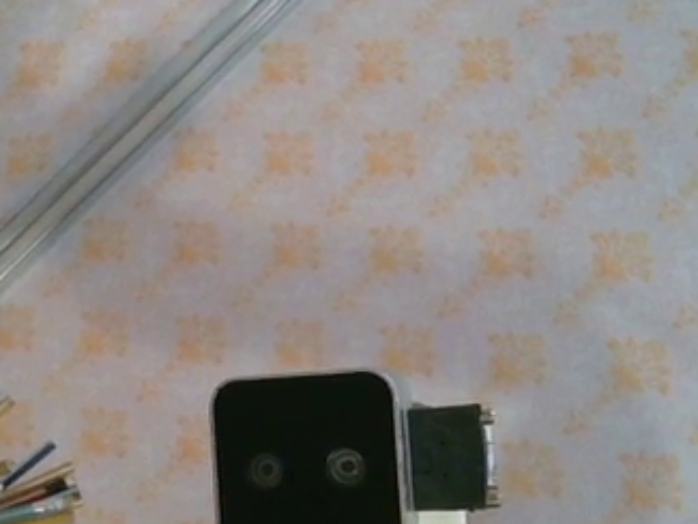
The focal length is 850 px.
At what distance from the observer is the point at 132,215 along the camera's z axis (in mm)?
815

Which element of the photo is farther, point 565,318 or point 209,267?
point 209,267

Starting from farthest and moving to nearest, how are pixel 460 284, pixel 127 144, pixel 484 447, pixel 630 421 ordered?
pixel 127 144 > pixel 460 284 > pixel 630 421 > pixel 484 447

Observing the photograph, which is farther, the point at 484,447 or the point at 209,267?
the point at 209,267

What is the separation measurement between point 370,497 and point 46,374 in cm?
66.9

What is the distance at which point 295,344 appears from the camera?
0.760 meters

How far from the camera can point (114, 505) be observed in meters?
0.728

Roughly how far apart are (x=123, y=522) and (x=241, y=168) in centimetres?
35.1

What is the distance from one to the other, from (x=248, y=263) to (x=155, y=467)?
0.207m

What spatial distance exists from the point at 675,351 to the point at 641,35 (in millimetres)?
290

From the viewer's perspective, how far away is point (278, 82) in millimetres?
844

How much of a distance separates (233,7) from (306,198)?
206mm

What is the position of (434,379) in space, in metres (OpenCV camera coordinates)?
(0.073, 0.102, 0.739)

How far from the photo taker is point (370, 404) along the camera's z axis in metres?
0.179

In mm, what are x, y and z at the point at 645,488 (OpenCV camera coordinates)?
(235, 182, 693)

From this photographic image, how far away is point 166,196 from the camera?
81.8 centimetres

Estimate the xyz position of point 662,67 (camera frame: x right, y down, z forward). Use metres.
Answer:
(0.272, -0.168, 0.806)

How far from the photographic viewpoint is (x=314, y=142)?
32.31 inches

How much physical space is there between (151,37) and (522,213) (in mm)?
374

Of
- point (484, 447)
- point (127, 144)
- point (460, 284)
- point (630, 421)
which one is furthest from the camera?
point (127, 144)

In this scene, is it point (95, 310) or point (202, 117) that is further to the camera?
point (202, 117)

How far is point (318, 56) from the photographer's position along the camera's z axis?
848mm

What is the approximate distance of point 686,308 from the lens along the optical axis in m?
0.736
